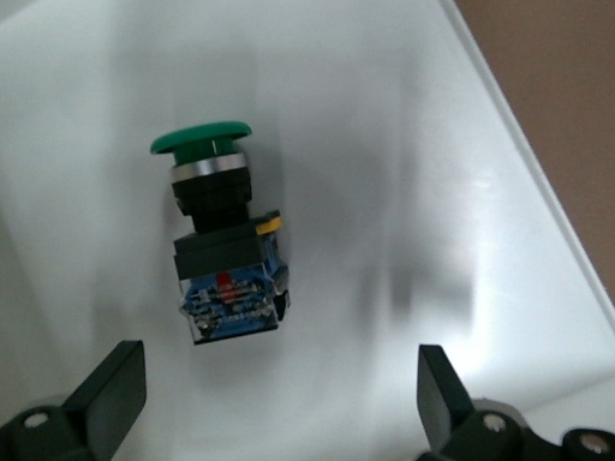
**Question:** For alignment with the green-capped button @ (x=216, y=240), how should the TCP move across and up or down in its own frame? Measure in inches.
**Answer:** The gripper should go 1.0 in to the left and 1.5 in up.

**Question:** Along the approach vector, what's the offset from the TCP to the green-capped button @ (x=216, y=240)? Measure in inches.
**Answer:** Estimated 0.5 in.

